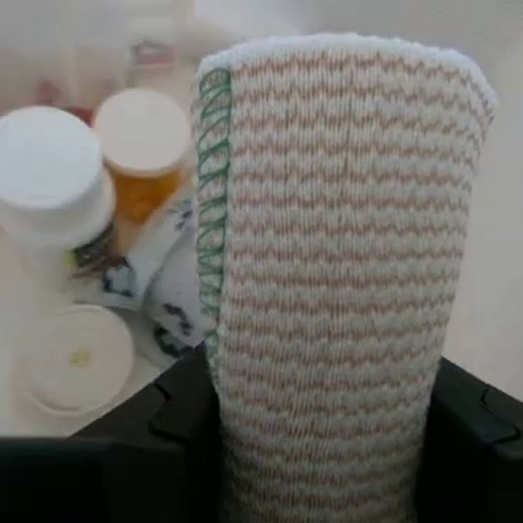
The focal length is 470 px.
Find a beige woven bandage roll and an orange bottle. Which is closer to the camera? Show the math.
Beige woven bandage roll: pixel (336, 249), depth ~ 6.3 cm
Orange bottle: pixel (144, 138), depth ~ 19.8 cm
Depths: 6.3 < 19.8
Answer: beige woven bandage roll
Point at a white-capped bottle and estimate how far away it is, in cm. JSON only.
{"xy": [44, 172], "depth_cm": 15.8}
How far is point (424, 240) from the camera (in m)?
0.065
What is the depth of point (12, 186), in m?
0.154
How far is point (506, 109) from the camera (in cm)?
36.7
